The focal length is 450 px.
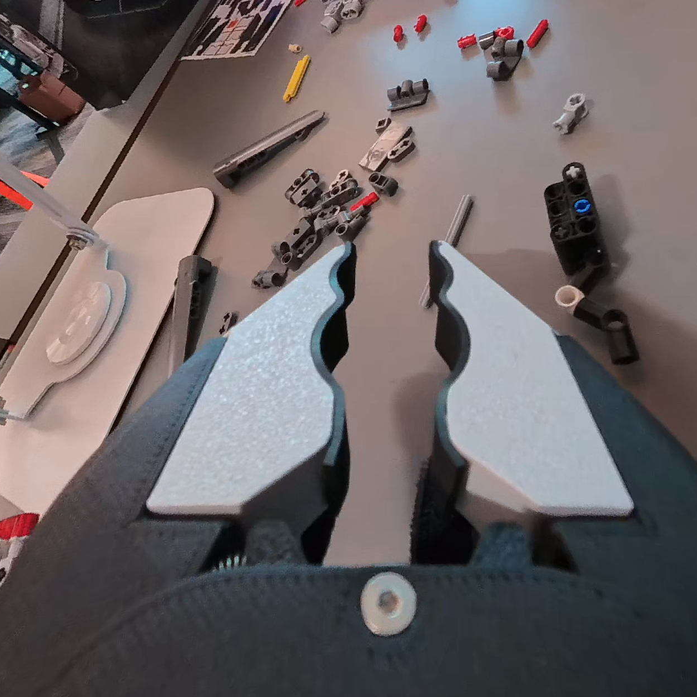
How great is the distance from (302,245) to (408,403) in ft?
0.366

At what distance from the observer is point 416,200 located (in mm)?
211

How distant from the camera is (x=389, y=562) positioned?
6.31 inches

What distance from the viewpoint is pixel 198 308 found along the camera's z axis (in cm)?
27.9

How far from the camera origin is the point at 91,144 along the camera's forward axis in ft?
1.725

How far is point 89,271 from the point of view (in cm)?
36.7

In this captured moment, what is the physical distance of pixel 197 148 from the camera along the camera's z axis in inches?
14.55

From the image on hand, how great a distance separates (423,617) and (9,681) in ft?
0.144

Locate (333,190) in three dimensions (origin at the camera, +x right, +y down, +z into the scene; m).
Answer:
(-0.007, -0.087, 0.238)

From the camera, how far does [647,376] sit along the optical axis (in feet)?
0.432

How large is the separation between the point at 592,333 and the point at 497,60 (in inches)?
6.30

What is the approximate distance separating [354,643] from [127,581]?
30mm

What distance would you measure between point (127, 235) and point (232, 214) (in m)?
0.120

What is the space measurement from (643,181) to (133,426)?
17.7 centimetres

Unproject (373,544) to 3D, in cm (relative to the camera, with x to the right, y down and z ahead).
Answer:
(1.0, 6.7, 16.6)

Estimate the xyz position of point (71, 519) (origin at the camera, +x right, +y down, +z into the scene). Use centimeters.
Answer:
(-3.7, 2.3, 6.9)

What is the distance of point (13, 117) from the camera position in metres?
4.409

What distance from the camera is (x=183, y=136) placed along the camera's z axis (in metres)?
0.394
